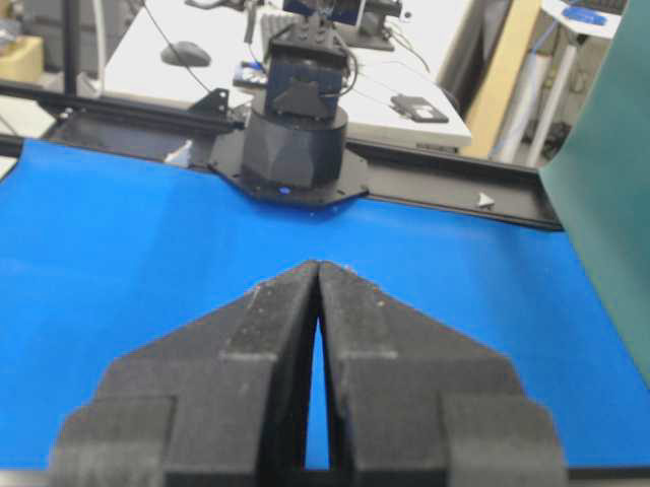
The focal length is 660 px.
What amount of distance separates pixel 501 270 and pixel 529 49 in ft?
6.842

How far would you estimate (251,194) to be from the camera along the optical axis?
2.507 ft

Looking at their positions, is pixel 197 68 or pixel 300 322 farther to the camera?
pixel 197 68

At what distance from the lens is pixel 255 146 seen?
793 millimetres

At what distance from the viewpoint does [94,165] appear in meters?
0.765

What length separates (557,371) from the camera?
0.622 m

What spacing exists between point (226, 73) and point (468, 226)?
1.874ft

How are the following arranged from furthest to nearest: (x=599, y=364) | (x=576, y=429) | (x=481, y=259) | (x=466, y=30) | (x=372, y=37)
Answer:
(x=466, y=30), (x=372, y=37), (x=481, y=259), (x=599, y=364), (x=576, y=429)

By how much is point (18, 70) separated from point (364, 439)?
285.5 cm

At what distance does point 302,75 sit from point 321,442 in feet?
1.438

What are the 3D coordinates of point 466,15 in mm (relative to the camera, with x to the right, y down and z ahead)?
(530, -865, 2412)

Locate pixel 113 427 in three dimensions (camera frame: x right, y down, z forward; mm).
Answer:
(-25, 21, 78)

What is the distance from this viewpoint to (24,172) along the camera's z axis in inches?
28.40

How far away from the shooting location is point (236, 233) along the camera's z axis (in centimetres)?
71.0

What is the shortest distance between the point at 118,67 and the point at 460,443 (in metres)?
1.133

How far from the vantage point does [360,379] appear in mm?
86

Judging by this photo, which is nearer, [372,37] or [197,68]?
[197,68]

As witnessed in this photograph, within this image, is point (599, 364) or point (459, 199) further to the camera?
point (459, 199)

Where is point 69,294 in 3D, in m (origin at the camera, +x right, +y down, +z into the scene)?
(-0.218, 0.037, 0.573)

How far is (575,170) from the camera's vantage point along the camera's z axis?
0.888 metres

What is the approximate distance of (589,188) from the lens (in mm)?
835

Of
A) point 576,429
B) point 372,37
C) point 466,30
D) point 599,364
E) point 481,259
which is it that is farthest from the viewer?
point 466,30

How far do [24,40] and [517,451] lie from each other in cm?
301.0
